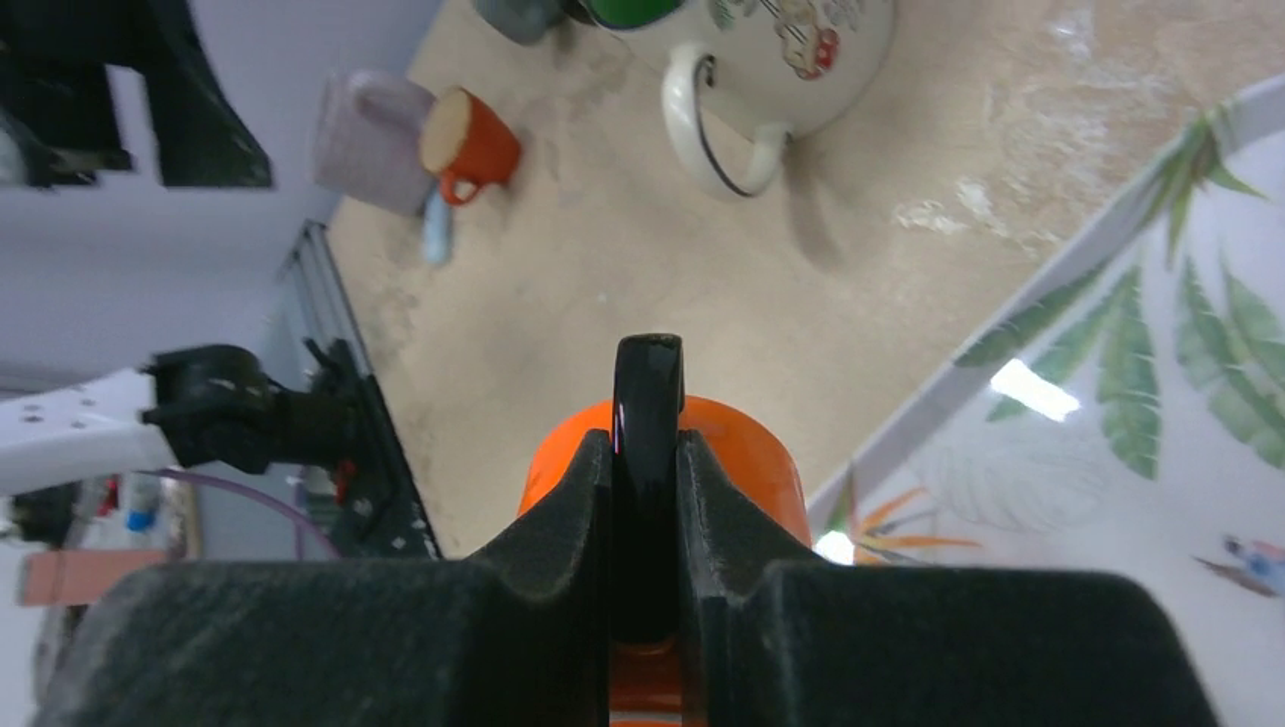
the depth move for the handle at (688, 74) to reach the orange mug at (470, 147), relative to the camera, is farther
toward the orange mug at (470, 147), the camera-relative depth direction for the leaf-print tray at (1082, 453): farther
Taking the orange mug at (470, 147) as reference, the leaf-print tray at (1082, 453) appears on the right side in the photo.
